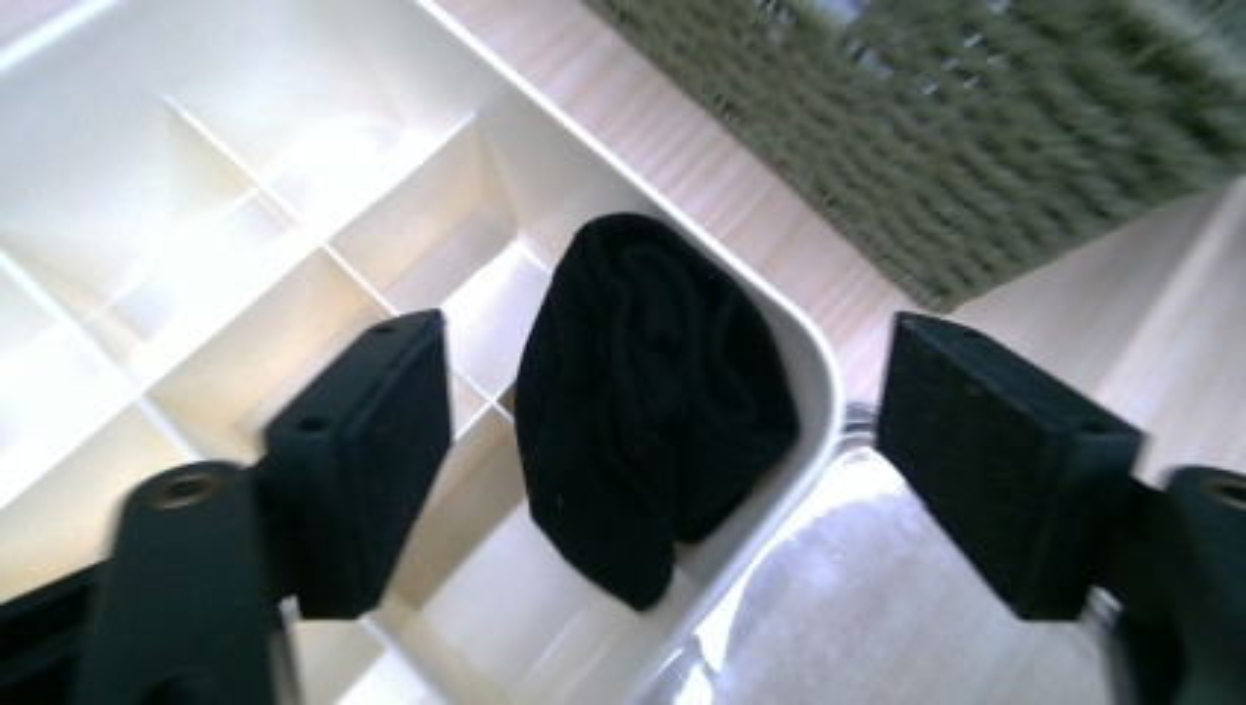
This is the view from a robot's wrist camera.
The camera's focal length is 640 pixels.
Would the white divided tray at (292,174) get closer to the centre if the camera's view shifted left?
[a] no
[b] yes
b
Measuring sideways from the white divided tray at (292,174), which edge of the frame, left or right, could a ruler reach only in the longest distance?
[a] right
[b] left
a
